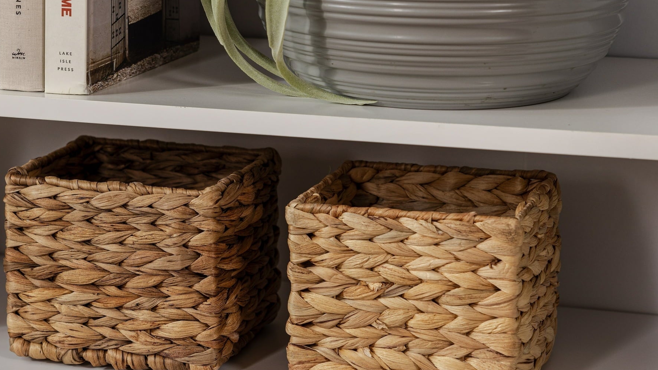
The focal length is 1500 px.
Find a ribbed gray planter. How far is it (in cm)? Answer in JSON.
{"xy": [458, 18], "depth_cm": 97.7}
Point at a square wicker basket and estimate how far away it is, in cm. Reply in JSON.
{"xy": [142, 252], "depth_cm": 108.3}
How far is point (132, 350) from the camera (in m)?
1.106
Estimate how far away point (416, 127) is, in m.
1.001
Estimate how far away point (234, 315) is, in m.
1.111
